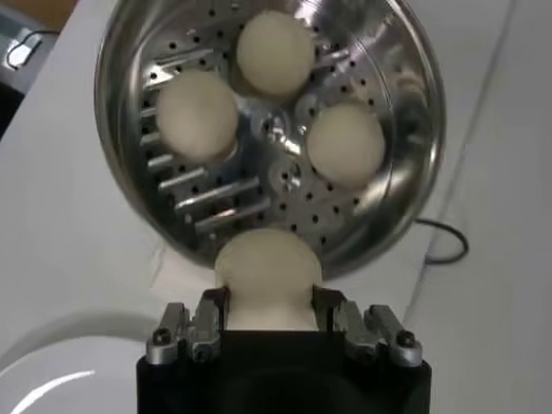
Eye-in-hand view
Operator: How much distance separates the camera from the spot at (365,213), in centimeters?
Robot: 37.0 cm or so.
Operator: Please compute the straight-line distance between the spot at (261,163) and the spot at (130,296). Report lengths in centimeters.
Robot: My estimate is 24.8 cm.
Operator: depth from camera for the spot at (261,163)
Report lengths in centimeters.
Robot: Depth: 36.2 cm.
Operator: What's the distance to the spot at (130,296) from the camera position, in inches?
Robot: Roughly 17.9 in.
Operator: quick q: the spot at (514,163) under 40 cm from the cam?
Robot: no
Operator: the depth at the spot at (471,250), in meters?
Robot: Its depth is about 0.561 m.
